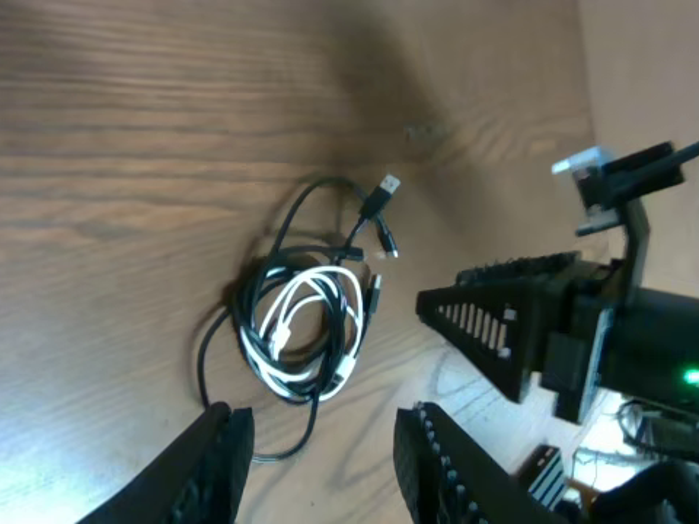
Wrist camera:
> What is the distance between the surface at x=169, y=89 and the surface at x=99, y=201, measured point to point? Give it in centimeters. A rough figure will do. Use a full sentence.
Measured in 3D, the distance from the surface at x=169, y=89 to the surface at x=99, y=201 is 9 centimeters.
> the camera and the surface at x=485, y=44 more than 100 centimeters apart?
No.
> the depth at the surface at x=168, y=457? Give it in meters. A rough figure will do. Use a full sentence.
In this image, the depth of the surface at x=168, y=457 is roughly 0.07 meters.
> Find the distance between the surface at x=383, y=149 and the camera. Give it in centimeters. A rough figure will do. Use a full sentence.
From the viewpoint of this photo, the surface at x=383, y=149 is 44 centimeters away.
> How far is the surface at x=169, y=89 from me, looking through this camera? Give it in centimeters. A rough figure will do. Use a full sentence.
In camera coordinates, the surface at x=169, y=89 has a depth of 29 centimeters.
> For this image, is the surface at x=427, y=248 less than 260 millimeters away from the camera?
No.
